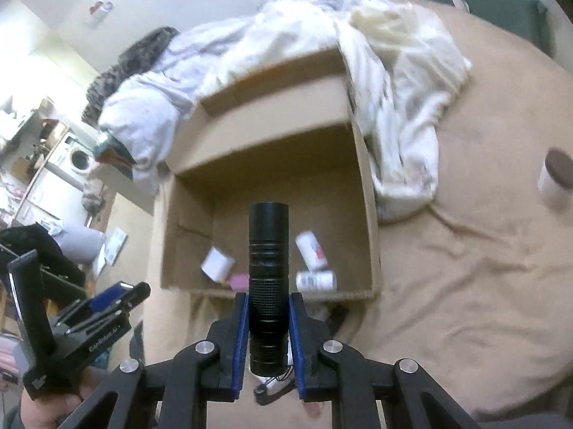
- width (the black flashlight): 2cm
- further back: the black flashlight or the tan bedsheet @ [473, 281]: the tan bedsheet
